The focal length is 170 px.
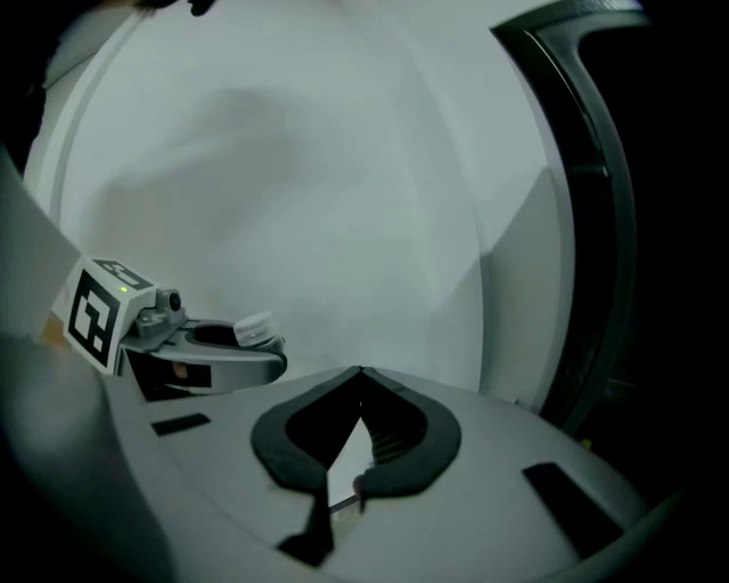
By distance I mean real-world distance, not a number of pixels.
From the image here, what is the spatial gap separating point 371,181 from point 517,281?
42.8cm

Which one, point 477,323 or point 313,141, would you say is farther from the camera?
point 477,323

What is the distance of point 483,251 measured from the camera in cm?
36.1

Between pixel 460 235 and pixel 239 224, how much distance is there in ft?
1.52

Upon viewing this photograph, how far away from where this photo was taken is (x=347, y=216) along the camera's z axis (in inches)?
13.94

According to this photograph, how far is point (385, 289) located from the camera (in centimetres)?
41.4

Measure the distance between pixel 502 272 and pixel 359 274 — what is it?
35.8cm

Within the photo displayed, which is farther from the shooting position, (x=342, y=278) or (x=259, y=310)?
(x=342, y=278)

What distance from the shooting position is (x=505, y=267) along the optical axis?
351 mm

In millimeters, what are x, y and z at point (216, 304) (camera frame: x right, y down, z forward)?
(-257, 29, 247)

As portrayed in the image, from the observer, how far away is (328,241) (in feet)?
1.12

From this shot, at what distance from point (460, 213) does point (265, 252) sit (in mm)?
420

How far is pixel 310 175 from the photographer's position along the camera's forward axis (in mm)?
307

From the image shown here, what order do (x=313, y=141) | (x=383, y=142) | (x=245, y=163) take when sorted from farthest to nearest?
1. (x=383, y=142)
2. (x=313, y=141)
3. (x=245, y=163)

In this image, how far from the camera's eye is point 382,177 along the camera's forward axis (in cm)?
38.6

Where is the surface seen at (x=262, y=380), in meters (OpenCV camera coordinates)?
(-0.079, 0.072, 0.113)

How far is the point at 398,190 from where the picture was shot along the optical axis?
0.41m

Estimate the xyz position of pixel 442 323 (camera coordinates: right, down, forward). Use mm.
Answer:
(237, 108, 486)

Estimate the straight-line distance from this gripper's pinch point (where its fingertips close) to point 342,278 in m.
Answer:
0.27

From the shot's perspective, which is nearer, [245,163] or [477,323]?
[245,163]

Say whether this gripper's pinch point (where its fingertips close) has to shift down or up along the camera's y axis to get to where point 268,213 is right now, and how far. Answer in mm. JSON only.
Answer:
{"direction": "up", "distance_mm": 191}

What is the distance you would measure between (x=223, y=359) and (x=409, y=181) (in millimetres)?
528

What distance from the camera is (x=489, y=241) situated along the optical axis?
36.8 centimetres

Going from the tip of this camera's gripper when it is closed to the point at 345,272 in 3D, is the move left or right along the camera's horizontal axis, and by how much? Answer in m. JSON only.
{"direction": "left", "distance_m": 0.032}

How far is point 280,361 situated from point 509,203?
0.50 meters

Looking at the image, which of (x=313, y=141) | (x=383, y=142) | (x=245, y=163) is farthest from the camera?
(x=383, y=142)

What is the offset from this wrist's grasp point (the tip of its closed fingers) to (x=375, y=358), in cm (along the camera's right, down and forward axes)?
(3.5, 12.3, 30.8)
